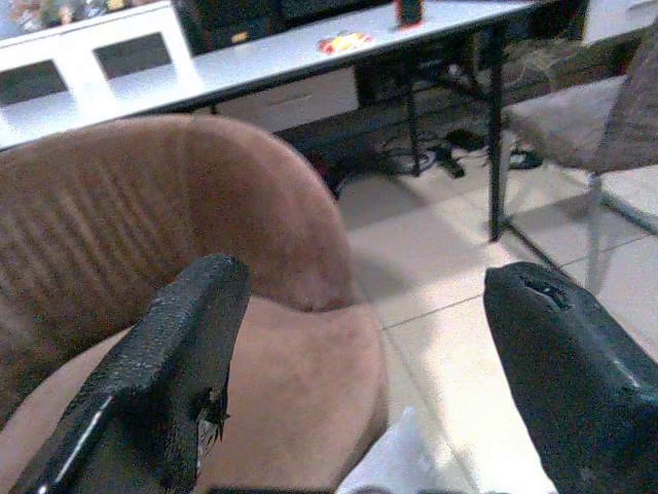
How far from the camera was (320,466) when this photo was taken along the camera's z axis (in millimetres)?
543

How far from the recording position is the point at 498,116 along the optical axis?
118.5cm

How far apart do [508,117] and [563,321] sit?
1.330 meters

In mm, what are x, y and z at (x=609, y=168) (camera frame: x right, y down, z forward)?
(621, -173, 936)

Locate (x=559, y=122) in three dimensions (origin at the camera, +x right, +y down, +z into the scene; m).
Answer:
(0.592, -0.319, 1.088)

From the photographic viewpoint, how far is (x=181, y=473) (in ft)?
0.233

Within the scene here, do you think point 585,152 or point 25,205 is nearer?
point 25,205

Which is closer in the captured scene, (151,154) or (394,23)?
(151,154)

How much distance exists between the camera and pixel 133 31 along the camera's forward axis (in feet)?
4.430

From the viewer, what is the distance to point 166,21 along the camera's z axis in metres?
1.362

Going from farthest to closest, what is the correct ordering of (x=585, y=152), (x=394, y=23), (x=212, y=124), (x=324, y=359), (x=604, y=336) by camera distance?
1. (x=394, y=23)
2. (x=585, y=152)
3. (x=212, y=124)
4. (x=324, y=359)
5. (x=604, y=336)

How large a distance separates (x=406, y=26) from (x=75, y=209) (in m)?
0.893

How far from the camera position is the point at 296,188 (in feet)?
2.323

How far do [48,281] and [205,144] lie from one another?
1.247 ft

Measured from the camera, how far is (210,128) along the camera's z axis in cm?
79.8

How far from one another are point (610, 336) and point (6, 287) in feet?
2.994

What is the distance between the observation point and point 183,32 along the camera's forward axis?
1413 millimetres

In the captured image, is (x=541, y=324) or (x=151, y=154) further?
(x=151, y=154)

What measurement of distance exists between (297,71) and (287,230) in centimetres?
43.0

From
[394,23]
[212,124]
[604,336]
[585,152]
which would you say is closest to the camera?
[604,336]

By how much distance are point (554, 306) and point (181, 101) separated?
954mm

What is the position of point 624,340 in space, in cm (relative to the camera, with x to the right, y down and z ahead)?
(4.8, 1.5, 6.8)

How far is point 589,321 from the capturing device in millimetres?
71
